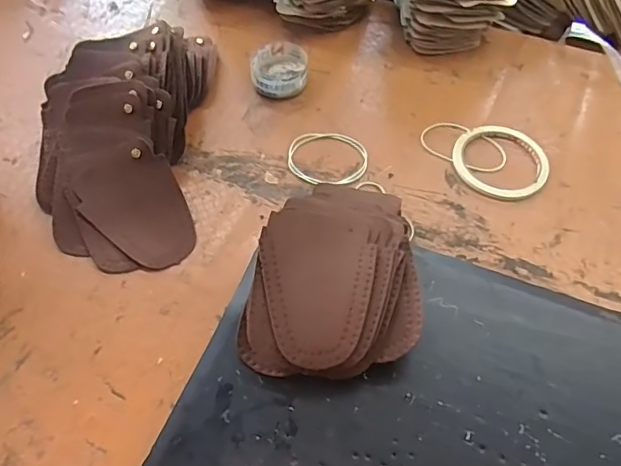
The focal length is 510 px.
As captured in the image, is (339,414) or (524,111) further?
(524,111)

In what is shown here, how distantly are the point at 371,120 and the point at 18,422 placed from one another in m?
0.432

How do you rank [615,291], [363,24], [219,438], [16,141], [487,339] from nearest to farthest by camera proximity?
[219,438], [487,339], [615,291], [16,141], [363,24]

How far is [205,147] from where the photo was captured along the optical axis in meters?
0.535

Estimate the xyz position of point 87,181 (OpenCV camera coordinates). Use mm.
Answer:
(-210, -48, 479)

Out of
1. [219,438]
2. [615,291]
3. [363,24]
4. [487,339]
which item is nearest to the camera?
[219,438]

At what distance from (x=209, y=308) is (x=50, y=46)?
0.424 metres

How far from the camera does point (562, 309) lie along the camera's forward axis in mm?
411

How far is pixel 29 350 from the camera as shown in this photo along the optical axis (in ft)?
1.347

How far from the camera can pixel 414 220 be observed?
485 mm

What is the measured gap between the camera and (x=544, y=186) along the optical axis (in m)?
0.508

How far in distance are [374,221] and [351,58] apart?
27.6cm

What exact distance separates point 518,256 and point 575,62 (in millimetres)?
302

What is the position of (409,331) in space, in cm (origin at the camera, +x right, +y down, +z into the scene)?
(7.3, 7.3, 37.4)

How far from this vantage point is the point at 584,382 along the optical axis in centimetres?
37.6

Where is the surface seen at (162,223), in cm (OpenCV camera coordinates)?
(-13.6, -0.9, 46.8)

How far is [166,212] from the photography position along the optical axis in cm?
47.3

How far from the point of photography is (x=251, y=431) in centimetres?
35.7

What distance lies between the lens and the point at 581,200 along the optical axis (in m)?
0.500

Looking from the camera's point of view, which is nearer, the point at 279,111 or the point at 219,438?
the point at 219,438

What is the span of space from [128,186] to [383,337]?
273 millimetres

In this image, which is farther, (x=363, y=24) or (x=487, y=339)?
(x=363, y=24)

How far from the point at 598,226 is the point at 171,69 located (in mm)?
445
